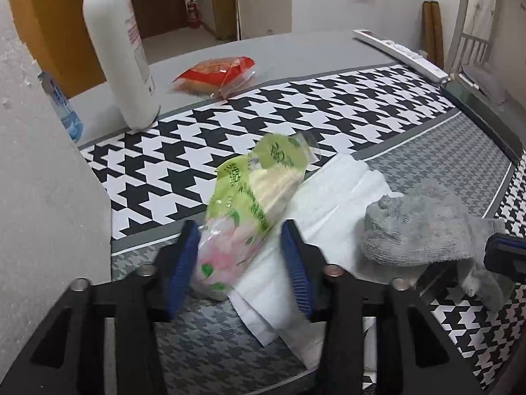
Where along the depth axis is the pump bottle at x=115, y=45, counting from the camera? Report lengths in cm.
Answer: about 14.7cm
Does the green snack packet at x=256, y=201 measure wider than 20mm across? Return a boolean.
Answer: true
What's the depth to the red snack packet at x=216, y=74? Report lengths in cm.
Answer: about 22.7cm
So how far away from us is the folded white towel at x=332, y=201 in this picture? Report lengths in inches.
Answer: about 5.3in
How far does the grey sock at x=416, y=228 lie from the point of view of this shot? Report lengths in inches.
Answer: about 3.5in
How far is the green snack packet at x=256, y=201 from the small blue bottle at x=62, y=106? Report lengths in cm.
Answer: about 23.7cm
